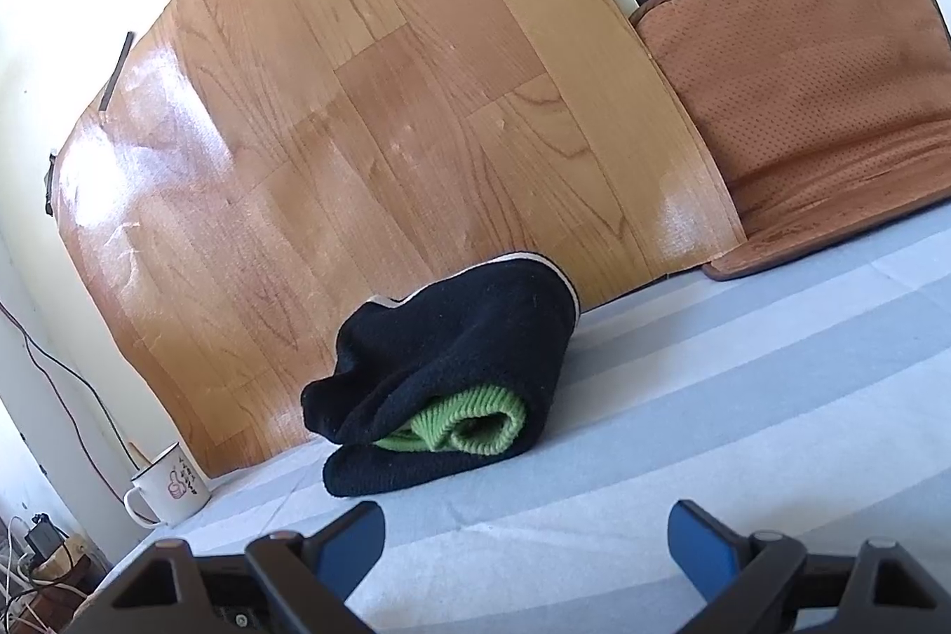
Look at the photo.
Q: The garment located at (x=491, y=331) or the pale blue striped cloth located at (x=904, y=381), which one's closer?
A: The pale blue striped cloth is the nearer one.
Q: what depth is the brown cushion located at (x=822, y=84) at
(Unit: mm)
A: The brown cushion located at (x=822, y=84) sits about 353 mm away.
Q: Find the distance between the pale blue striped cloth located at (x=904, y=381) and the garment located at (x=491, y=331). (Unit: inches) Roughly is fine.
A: About 8 in.
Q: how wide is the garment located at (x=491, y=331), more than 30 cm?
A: no
